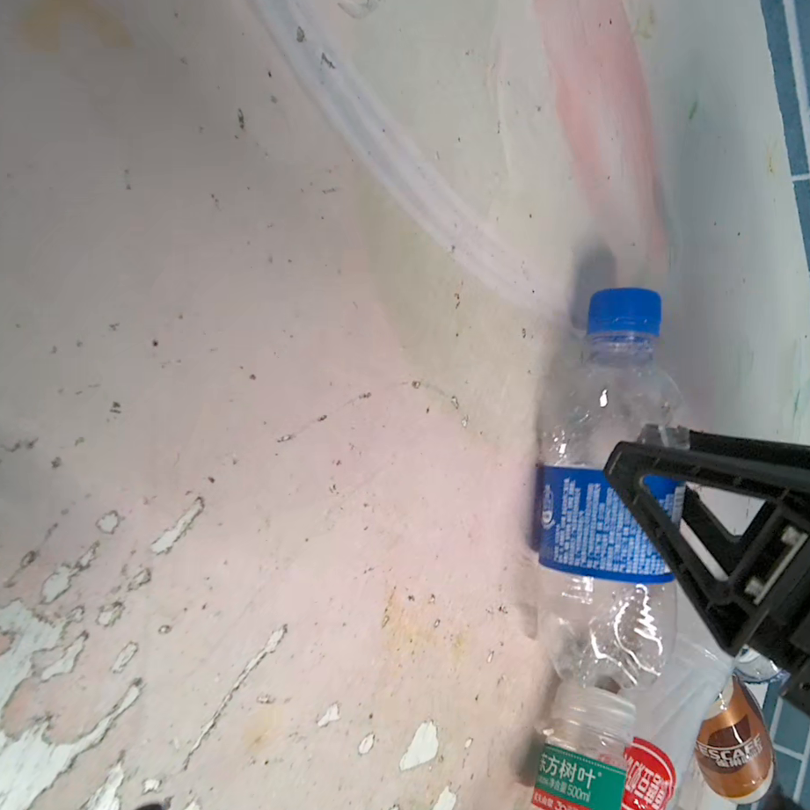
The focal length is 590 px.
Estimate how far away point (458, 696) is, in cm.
25.0
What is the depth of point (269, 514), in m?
0.170
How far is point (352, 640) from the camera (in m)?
0.201
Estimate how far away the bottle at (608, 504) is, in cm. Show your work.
Real size ≈ 17.4 cm
Opposite edges: (597, 683), (623, 288)
Apparent size = sqrt((623 - 597)^2 + (683 - 288)^2) = 396 px
Distance from the camera = focal length * real size / apparent size = 590 * 17.4 / 396 = 25.9 cm
